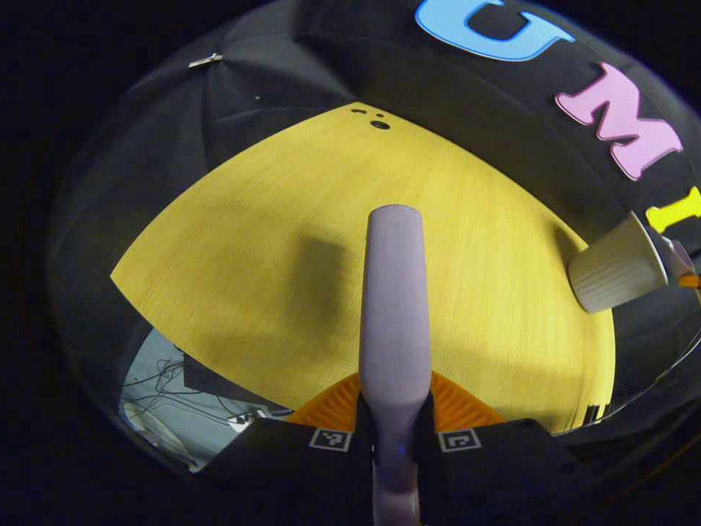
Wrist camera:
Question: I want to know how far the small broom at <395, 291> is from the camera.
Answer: 117 millimeters

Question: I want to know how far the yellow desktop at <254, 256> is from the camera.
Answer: 245 millimeters

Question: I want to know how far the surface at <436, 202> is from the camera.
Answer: 369 millimeters

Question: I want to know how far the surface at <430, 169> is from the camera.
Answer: 425 millimeters

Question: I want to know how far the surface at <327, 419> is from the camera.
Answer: 81 millimeters

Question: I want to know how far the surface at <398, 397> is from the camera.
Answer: 88 millimeters

